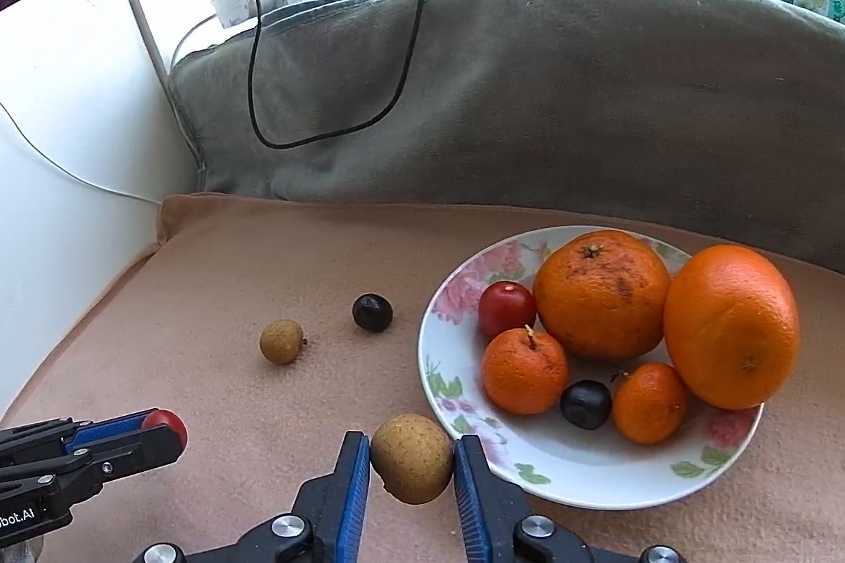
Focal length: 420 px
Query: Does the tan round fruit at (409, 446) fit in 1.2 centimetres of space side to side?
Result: no
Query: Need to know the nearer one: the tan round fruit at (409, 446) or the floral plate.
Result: tan round fruit
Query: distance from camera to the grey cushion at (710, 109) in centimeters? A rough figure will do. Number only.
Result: 17
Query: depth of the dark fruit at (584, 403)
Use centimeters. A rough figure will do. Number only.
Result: 17
